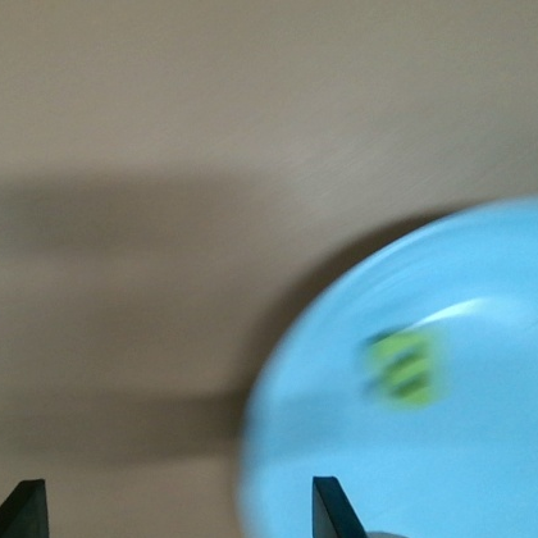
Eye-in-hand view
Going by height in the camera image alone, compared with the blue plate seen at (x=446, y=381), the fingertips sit lower.
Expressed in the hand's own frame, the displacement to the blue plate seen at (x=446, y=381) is 10.6 centimeters to the right, 2.6 centimeters up and 3.8 centimeters forward.
